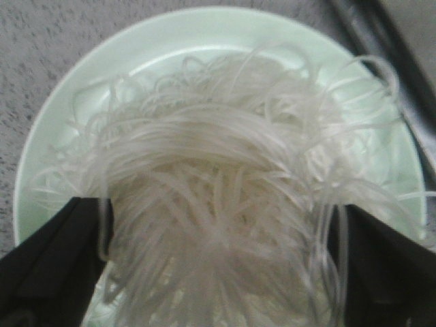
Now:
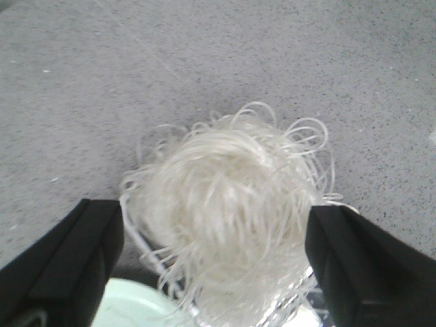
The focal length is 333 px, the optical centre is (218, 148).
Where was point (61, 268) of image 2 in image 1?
on the gripper
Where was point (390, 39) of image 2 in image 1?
out of view
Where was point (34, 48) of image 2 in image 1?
out of view
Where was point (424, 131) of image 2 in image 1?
out of view
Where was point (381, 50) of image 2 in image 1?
out of view
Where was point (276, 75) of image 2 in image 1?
out of view
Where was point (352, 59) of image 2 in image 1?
out of view
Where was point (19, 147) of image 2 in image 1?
out of view
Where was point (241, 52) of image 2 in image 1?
out of view
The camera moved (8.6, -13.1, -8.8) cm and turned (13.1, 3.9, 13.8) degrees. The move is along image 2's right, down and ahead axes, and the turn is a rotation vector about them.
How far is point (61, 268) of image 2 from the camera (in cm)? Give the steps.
In image 1: it moves with the camera, so can't triangulate
Estimated depth ≈ 7.6 cm
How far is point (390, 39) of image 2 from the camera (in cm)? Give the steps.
In image 1: out of view, so can't triangulate
Estimated depth ≈ 39.9 cm
